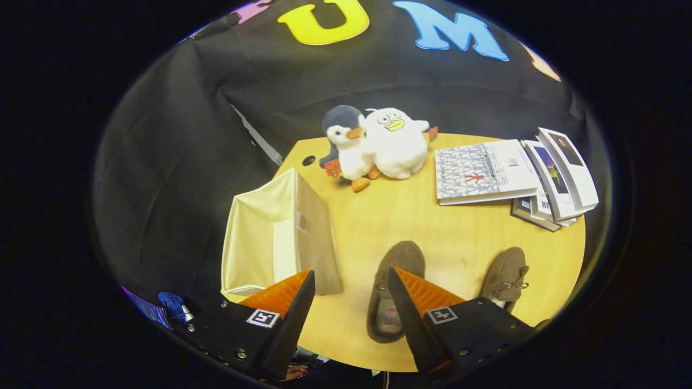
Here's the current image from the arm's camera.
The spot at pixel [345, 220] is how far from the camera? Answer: 0.432 meters.
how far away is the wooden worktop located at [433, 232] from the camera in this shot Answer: 0.346 meters.
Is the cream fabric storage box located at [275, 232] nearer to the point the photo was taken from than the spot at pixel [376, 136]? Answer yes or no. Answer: No.
